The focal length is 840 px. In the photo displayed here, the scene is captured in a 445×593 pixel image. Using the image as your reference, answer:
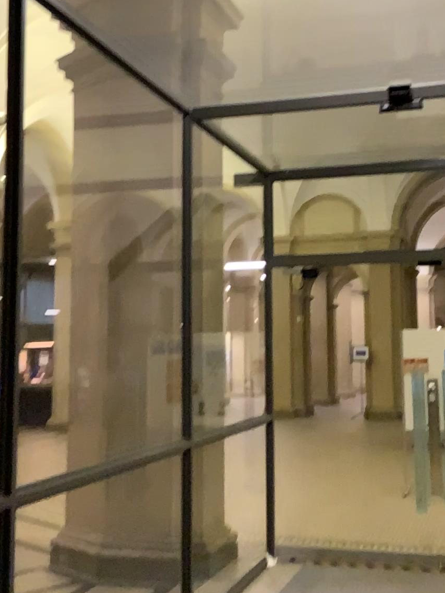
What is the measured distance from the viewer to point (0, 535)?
321cm

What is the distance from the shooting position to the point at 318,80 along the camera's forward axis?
4413 mm

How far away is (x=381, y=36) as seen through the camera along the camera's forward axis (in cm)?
385

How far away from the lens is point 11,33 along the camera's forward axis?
3.37m

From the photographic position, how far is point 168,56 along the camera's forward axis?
4.40m

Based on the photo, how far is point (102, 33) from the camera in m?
3.84
